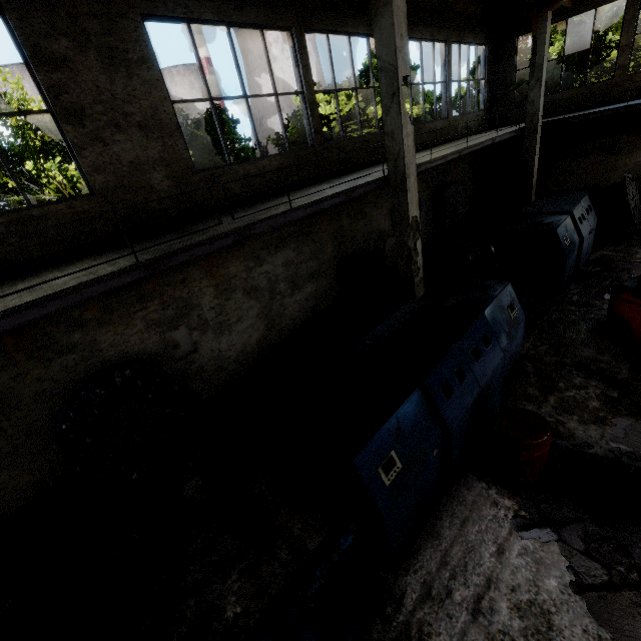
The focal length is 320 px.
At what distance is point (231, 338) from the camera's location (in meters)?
8.27

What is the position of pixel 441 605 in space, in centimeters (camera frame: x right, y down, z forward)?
(139, 329, 370)

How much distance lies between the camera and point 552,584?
12.0 feet

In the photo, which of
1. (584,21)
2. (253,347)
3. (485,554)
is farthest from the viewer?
(584,21)

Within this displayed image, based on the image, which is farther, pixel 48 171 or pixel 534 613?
pixel 48 171

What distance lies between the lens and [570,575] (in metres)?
3.70

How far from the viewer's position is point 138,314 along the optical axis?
6.61m

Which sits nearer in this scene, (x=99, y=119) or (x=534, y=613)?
(x=534, y=613)

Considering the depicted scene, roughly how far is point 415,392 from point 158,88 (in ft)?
23.4

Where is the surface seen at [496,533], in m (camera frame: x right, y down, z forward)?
(2.31, 2.80, 4.21)

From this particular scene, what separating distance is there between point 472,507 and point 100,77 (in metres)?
9.06

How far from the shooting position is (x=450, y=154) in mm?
9359

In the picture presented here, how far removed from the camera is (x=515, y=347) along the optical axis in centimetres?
650

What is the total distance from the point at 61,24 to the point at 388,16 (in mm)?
5501

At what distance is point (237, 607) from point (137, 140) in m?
7.67

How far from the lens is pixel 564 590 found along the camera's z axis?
3594 millimetres

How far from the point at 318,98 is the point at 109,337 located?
15.8 m

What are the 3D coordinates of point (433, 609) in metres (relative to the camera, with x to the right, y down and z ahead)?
(1.29, 3.32, 3.68)

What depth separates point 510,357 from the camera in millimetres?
6371

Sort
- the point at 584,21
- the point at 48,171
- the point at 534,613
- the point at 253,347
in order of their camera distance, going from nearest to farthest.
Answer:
the point at 534,613 < the point at 253,347 < the point at 48,171 < the point at 584,21

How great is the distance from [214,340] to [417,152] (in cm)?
1047

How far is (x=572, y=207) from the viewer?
9.59 m

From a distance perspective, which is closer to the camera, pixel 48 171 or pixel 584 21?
pixel 48 171
